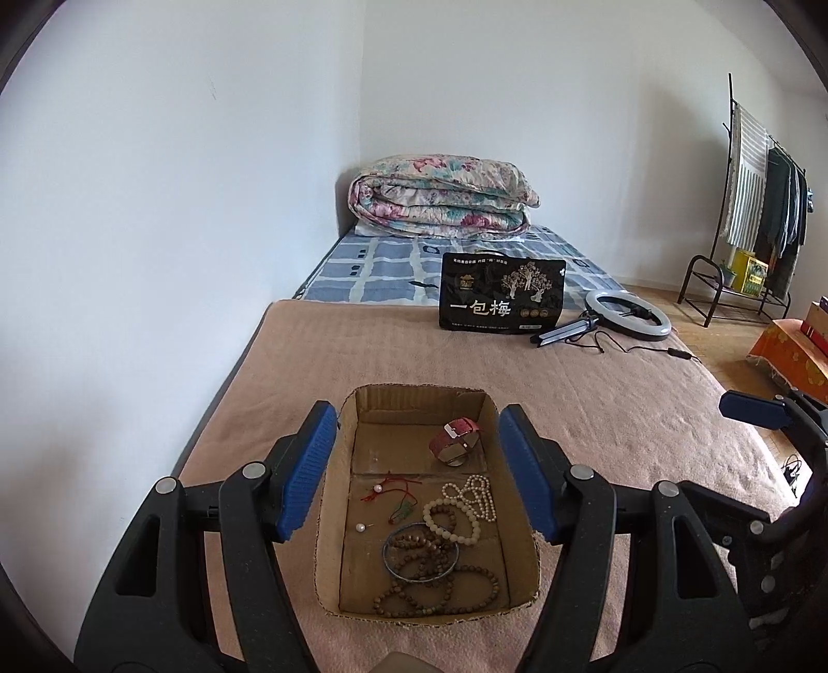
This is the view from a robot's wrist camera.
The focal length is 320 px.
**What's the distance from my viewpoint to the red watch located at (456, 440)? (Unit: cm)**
Its depth is about 31.3 cm.

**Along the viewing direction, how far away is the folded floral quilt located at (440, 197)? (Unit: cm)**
Looks like 113.7 cm.

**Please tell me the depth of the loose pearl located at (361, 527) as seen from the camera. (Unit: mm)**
That's 263 mm.

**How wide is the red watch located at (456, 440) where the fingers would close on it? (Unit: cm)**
About 5.5 cm, judging by the image.

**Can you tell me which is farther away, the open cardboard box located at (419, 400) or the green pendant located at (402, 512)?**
The open cardboard box is the more distant one.

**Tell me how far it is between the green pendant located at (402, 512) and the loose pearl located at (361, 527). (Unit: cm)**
Best guess: 4.6 cm.

